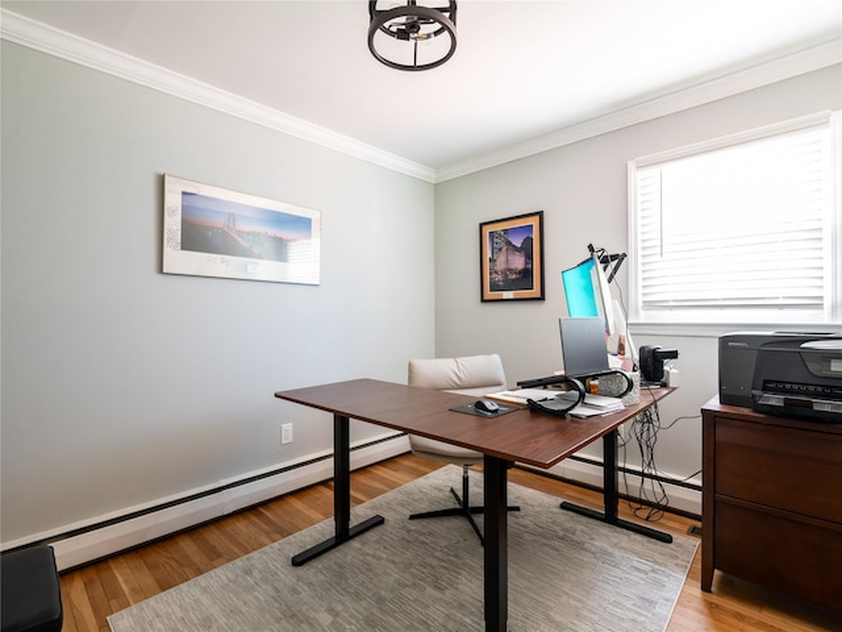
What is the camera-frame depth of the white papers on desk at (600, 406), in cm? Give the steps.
Edges: (569, 413), (624, 404)
Real size parallel to the image plane ≈ 22.6 cm
Apparent size = √((624 - 569)² + (413 - 404)²) = 56 px
Focal length ≈ 400 px
Distance from the camera = focal length × real size / apparent size = 400 × 22.6 / 56 = 161.4 cm
